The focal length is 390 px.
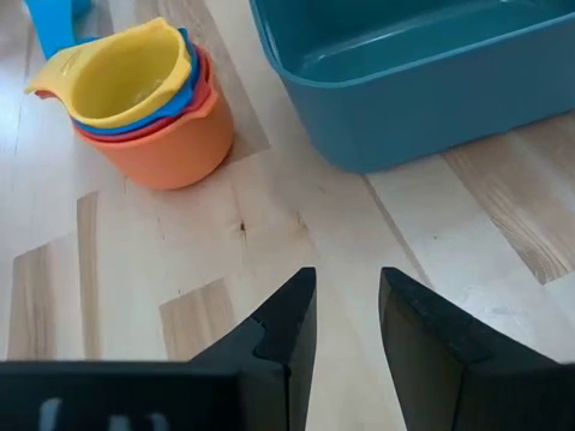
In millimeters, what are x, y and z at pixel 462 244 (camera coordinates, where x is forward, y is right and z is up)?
(188, 87, -14)

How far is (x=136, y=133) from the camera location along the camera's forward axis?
0.656 feet

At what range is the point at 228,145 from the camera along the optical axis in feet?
0.802

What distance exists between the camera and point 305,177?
23.1 centimetres

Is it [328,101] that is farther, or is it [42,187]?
[42,187]

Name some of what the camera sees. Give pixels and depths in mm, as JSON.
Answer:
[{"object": "orange cup", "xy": [169, 149], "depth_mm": 211}, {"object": "yellow cup", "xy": [129, 75], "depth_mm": 238}]

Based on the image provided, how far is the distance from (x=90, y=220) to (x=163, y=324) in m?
0.095

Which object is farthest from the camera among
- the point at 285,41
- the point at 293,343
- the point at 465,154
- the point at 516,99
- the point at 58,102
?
the point at 58,102

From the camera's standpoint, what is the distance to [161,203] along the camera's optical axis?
9.71 inches

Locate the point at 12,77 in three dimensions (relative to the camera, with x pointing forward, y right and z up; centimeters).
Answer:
(36.9, -24.9, 12.6)

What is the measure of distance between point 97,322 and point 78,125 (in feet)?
0.341

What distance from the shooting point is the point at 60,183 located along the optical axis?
27.8cm

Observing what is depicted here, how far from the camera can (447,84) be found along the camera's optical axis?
16.0 cm

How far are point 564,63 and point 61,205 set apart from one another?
0.296 meters

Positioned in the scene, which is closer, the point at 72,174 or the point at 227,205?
the point at 227,205

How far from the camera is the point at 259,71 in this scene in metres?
0.292

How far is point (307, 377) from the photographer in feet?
0.275

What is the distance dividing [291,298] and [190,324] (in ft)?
0.432
